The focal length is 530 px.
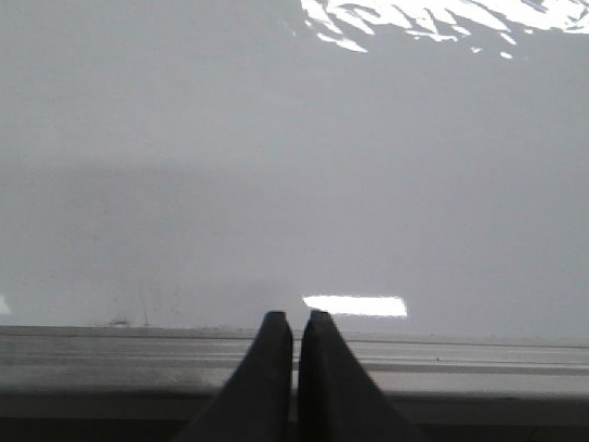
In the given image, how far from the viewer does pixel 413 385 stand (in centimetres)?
17.3

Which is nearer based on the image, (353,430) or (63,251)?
(353,430)

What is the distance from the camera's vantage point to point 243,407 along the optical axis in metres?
0.077

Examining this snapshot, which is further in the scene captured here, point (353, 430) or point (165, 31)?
point (165, 31)

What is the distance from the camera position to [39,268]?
175mm

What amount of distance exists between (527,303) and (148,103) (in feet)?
0.466

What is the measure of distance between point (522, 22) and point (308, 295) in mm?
125

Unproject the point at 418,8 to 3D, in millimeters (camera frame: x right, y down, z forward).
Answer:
(45, -77, 190)

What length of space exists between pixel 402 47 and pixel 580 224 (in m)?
0.085

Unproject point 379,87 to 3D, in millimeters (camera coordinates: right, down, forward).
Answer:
(29, -46, 181)

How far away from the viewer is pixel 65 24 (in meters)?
0.178

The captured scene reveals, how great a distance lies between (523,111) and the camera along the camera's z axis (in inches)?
7.32

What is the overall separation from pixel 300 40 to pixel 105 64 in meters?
0.066

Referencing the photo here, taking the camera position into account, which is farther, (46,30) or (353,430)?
(46,30)

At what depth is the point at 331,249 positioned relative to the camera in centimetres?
17.8

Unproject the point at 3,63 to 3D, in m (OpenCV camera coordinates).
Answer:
(-0.096, -0.052, 0.177)

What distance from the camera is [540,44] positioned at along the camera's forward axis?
19.0 cm

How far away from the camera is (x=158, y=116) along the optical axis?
178mm

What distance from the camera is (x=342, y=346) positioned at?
0.317 ft

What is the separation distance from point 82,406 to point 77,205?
0.209ft

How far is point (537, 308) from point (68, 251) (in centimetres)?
15.4
